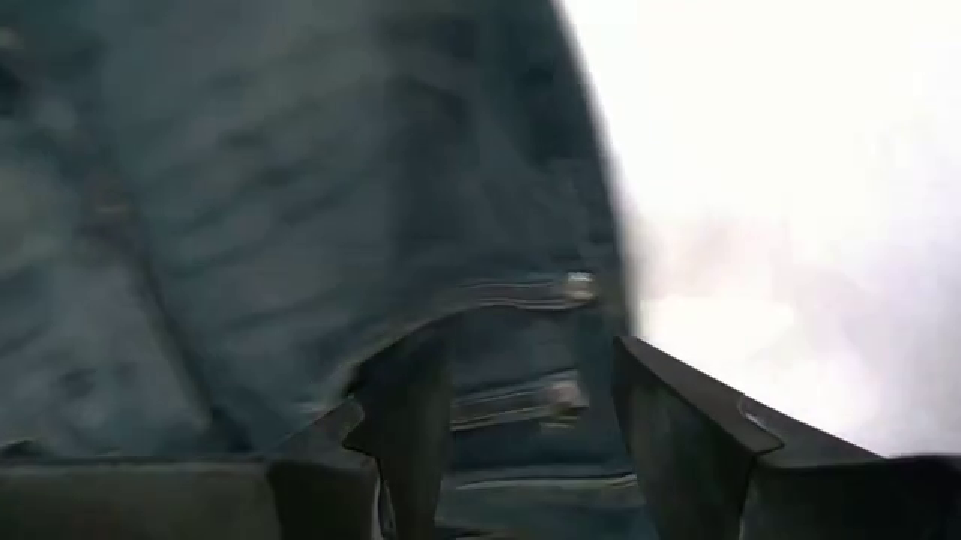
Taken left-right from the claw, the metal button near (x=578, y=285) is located 3 centimetres right.
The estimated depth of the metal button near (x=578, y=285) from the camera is 20 centimetres.
